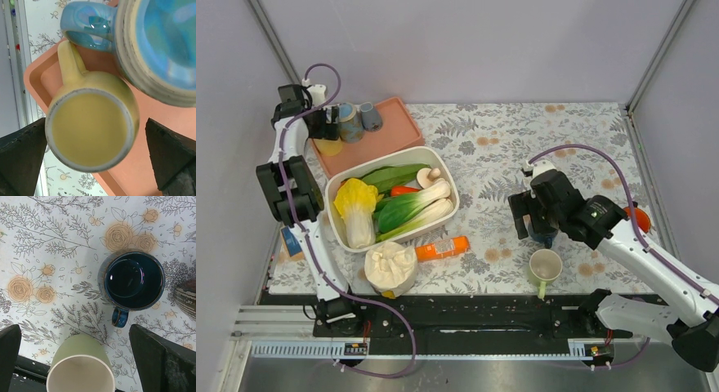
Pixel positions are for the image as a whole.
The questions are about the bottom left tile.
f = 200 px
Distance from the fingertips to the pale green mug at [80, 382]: 16.3 centimeters.
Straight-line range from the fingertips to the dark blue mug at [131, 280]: 18.5 centimeters.
